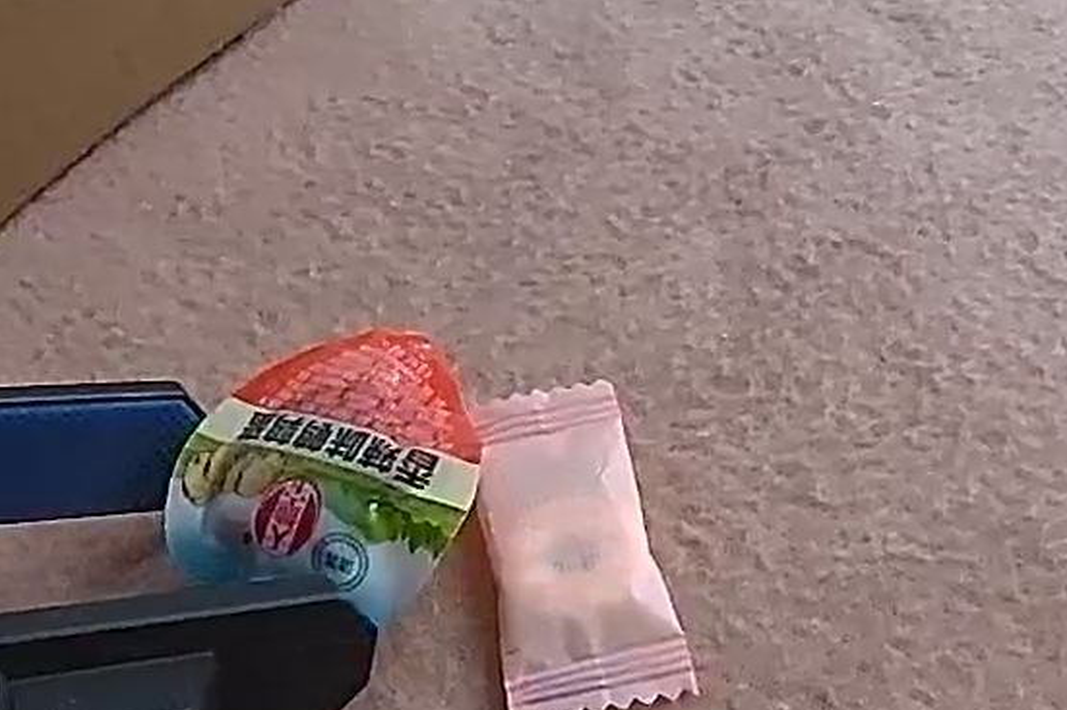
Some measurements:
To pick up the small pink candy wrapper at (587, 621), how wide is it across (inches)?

Roughly 0.8 in.

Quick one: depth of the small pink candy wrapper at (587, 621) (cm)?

14.2 cm from the camera.

